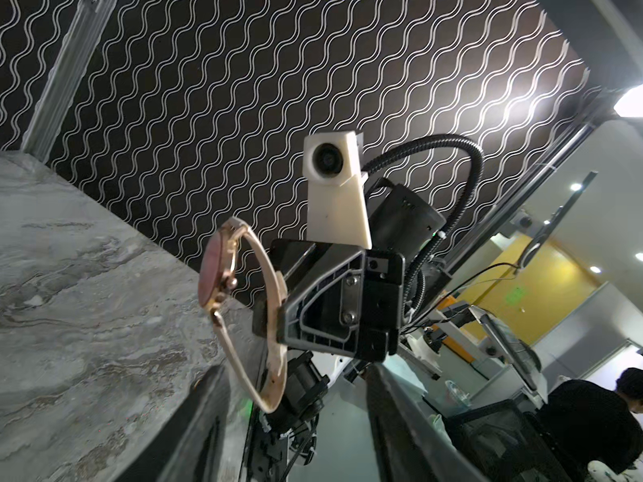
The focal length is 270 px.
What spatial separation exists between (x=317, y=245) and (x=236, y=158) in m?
0.575

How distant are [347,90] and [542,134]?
19.06 inches

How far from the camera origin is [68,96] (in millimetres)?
602

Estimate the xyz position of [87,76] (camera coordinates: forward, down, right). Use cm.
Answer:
(59.8, -37.9, -57.7)

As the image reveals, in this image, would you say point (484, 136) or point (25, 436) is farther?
point (484, 136)

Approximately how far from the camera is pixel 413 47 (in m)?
0.606

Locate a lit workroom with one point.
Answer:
(546,292)

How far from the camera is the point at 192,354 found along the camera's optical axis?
52.2 centimetres

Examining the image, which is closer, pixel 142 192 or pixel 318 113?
pixel 318 113

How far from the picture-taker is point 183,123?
25.23 inches

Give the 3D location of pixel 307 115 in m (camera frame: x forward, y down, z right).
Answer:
(0.643, -0.289, -0.038)

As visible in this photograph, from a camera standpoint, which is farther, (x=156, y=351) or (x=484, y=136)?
(x=484, y=136)

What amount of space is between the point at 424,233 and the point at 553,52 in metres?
0.685

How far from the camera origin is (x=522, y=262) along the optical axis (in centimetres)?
60.3

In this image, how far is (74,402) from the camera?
34.1cm

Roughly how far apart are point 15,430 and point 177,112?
24.01 inches

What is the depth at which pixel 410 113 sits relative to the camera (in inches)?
25.71

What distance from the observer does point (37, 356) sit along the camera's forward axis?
34.4 centimetres

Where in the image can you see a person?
[596,416]
